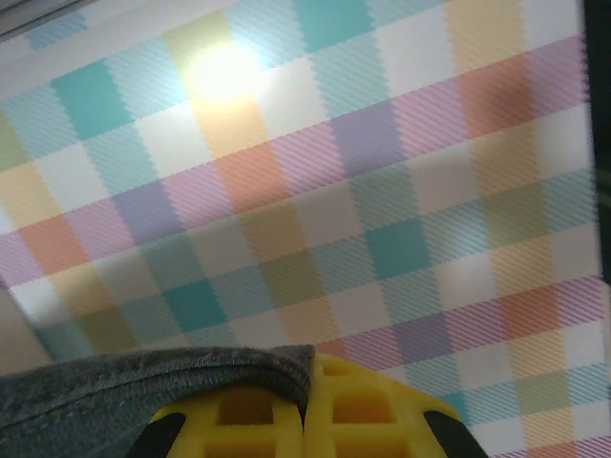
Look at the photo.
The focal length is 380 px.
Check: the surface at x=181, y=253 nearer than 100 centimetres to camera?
yes

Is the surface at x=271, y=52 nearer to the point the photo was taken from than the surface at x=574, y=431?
yes

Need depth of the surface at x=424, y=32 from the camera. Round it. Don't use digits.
forty-six centimetres

